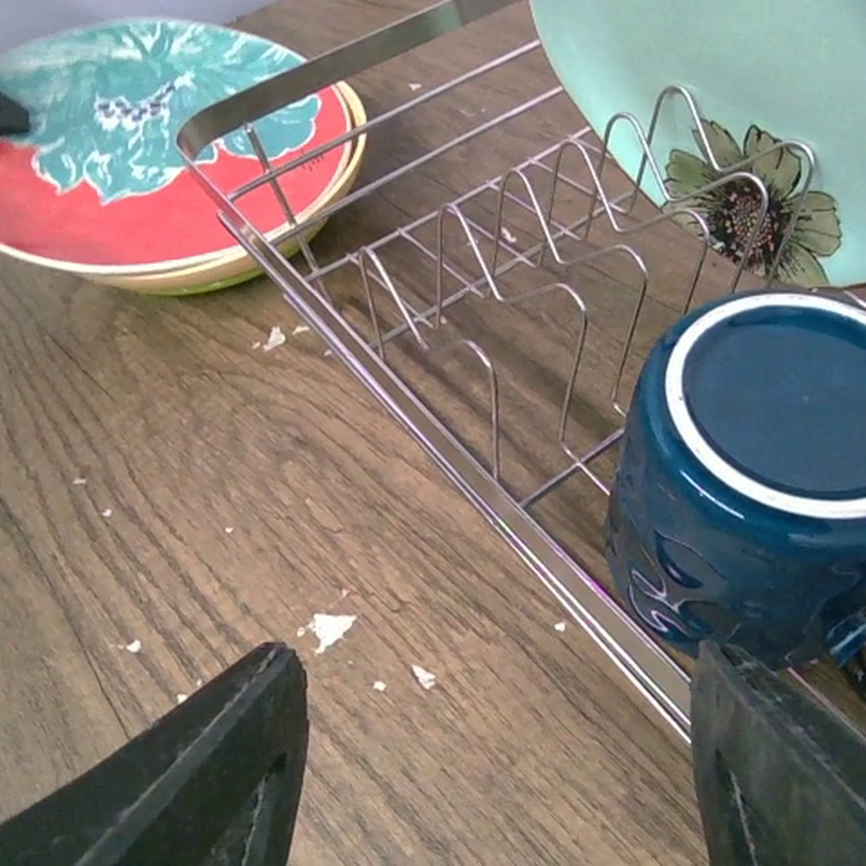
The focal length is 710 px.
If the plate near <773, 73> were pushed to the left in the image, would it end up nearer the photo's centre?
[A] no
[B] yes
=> B
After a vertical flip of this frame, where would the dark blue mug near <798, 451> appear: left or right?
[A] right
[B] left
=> A
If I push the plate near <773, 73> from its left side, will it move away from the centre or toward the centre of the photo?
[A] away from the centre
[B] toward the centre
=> A
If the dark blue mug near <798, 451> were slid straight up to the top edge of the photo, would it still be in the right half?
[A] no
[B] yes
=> B
